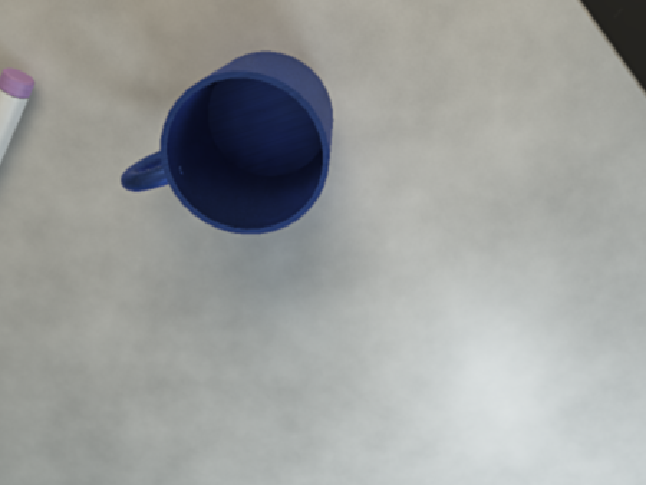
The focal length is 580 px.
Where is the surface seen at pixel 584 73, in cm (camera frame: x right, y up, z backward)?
(15.5, 10.0, -33.4)

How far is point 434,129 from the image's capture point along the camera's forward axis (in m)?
0.351

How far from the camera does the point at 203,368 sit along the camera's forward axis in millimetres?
427

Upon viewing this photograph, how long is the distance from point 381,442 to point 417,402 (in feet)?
0.149

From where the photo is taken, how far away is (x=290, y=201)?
306 millimetres

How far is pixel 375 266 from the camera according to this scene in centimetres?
39.0

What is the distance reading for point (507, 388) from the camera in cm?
42.6

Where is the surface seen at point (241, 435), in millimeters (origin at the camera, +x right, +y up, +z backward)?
(-61, -146, -451)

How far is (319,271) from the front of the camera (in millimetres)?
393

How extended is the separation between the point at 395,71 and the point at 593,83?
0.119 m

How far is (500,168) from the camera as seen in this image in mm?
359

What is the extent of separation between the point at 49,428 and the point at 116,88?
10.51 inches

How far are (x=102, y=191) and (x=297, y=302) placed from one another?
0.145 metres

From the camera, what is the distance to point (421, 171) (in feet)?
1.188
